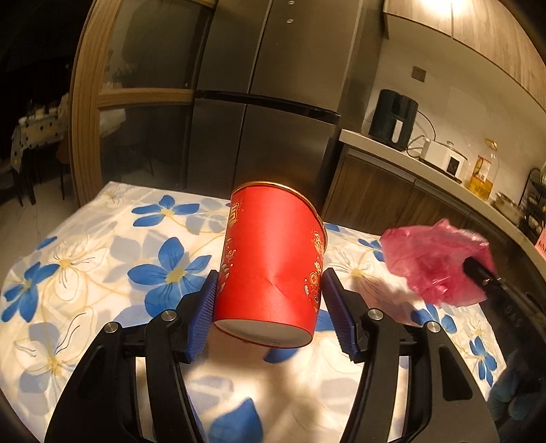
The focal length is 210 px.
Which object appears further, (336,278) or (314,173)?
(314,173)

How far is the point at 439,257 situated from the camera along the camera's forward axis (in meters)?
0.136

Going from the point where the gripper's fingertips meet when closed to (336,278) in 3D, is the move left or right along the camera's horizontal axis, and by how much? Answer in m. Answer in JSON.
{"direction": "right", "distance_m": 0.033}

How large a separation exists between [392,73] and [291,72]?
0.814 m

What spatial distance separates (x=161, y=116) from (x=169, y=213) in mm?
873

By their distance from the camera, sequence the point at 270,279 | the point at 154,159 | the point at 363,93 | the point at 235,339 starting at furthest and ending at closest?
the point at 154,159 → the point at 363,93 → the point at 235,339 → the point at 270,279

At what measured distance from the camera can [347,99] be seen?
63.5cm

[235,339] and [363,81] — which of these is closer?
[235,339]

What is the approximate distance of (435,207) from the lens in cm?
62.8

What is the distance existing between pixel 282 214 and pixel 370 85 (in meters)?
1.226

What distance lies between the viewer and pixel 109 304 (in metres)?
0.132

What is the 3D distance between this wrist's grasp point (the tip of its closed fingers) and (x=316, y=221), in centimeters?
4.6

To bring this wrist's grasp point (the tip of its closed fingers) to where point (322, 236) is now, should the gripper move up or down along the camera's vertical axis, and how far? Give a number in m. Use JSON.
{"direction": "up", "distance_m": 0.026}

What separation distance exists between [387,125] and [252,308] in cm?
106.8

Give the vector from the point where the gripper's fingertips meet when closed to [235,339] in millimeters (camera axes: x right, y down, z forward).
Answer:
(-29, 59, 18)

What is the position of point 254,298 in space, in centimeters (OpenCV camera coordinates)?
(-0.7, 3.2, 8.5)

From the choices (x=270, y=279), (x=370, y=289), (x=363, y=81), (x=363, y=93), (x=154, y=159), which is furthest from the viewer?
(x=154, y=159)

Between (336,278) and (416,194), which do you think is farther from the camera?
(416,194)

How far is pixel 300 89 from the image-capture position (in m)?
0.611

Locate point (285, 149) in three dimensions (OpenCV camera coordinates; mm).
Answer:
(51, -265, 731)

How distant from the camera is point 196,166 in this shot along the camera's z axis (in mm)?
1001

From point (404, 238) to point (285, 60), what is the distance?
2.397ft

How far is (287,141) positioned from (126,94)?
2.320ft

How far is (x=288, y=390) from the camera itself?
118 millimetres

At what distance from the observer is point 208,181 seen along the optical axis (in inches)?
39.05

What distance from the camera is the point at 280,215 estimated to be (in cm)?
11.6

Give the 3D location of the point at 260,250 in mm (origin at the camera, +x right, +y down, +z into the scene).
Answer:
(-5, 13, 101)
